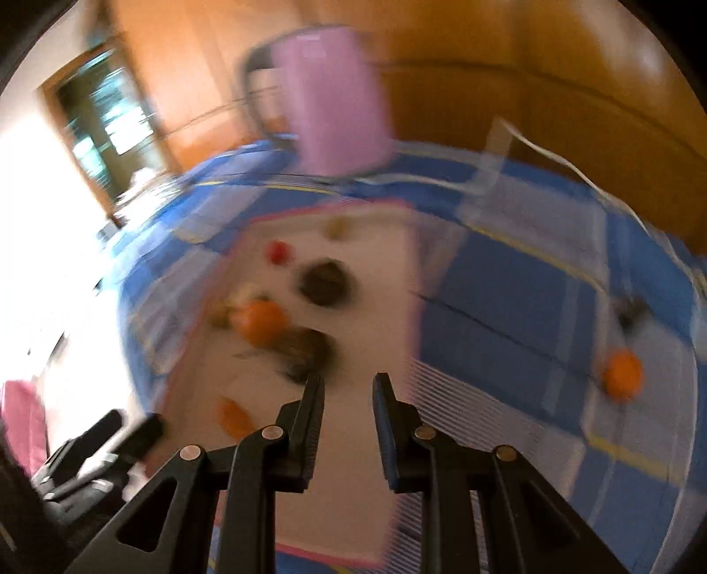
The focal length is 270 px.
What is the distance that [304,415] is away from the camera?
3.41 inches

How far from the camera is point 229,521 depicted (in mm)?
41

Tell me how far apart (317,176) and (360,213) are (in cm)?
15.3

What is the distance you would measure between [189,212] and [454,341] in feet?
1.87

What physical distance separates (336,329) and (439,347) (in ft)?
0.27

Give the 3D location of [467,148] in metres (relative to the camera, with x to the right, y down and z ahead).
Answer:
(0.209, -0.279, 0.379)

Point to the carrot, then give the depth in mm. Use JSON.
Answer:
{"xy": [232, 415], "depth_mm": 170}

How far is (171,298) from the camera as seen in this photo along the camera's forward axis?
0.31 metres

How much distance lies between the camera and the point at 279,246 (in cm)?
27.1

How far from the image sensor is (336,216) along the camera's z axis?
0.28 meters

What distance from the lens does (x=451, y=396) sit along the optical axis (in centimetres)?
16.9

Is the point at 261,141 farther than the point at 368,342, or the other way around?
the point at 261,141

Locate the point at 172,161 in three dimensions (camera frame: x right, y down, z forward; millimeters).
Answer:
(-1010, -846, 1159)

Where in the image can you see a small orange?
(623,375)

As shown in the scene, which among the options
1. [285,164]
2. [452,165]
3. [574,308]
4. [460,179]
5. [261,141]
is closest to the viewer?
[574,308]

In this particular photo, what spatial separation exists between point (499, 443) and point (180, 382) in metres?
0.25

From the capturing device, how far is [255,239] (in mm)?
314

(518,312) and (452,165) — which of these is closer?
(518,312)

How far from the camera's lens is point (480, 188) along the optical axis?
0.983ft
